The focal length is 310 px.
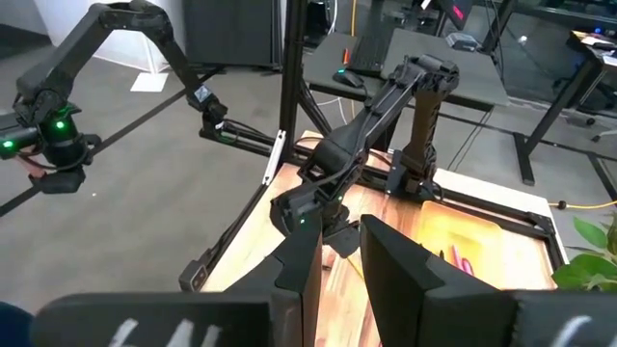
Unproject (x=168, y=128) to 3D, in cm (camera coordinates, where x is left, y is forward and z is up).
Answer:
(114.8, 243.6, 35.0)

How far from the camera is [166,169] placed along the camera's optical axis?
207.7cm

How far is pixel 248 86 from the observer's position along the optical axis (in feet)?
10.29

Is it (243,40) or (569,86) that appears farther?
(243,40)

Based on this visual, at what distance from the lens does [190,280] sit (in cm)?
56.6

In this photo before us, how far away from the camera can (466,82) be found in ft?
3.85

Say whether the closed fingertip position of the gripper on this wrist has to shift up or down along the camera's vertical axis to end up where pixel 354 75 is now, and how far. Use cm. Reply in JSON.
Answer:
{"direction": "up", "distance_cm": 40.5}

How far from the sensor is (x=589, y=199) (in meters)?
2.27

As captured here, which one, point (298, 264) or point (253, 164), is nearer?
point (298, 264)

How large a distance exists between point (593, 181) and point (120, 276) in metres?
3.31

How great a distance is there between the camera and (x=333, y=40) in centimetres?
160.6

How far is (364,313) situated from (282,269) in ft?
2.03

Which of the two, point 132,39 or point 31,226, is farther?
point 132,39

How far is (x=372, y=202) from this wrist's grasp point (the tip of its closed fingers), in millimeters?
761

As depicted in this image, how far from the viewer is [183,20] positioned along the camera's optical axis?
288.4cm

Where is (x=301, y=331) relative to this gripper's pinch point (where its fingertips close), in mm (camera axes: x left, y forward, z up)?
(13, -53, -10)

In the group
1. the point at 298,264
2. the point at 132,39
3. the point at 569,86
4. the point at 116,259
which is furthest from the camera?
the point at 132,39

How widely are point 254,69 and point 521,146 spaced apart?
2.74m

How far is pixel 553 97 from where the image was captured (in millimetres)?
3366

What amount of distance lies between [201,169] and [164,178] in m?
0.24

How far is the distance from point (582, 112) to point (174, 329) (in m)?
4.45

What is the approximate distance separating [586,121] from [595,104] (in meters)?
0.34

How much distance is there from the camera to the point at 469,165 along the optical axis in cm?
242.4

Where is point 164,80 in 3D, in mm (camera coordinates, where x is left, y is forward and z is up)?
(1487, 3068, 919)

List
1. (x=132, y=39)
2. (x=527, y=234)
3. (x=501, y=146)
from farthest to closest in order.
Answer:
1. (x=132, y=39)
2. (x=501, y=146)
3. (x=527, y=234)

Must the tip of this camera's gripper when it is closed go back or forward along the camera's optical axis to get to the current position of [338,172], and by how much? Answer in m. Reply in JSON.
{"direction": "forward", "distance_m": 0.357}

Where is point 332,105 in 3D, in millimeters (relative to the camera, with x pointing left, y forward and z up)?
(-164, 2925, 634)
